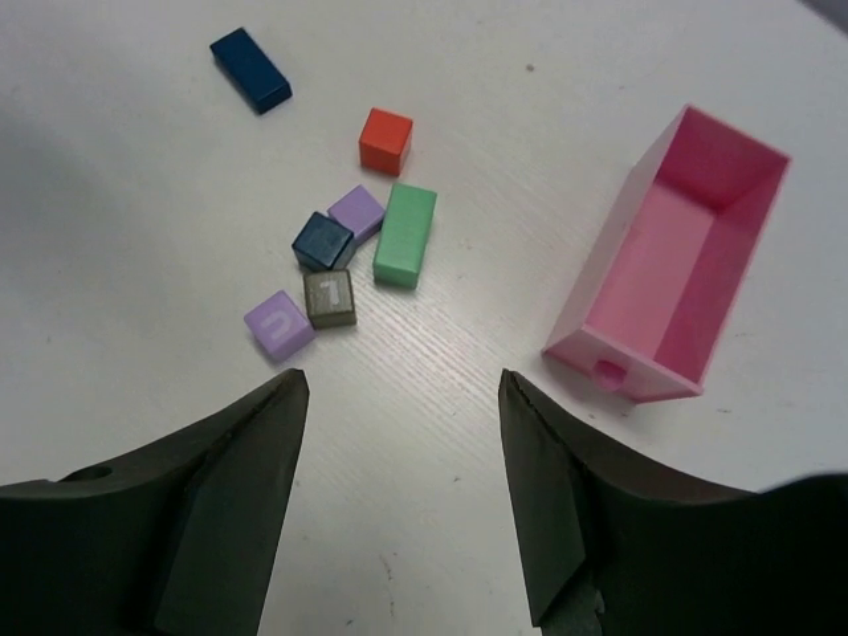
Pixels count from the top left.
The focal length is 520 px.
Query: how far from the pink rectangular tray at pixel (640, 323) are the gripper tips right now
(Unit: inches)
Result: about 10.2 inches
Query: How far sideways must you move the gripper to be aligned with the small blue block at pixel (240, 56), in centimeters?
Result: left by 12.8 centimeters
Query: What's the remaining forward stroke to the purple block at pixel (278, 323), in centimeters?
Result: about 11.5 centimeters
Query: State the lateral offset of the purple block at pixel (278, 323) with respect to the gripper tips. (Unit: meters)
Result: left by 0.081 meters
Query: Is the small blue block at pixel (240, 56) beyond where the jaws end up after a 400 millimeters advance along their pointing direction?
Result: no
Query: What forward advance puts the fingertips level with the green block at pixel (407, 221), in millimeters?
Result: about 179 millimeters
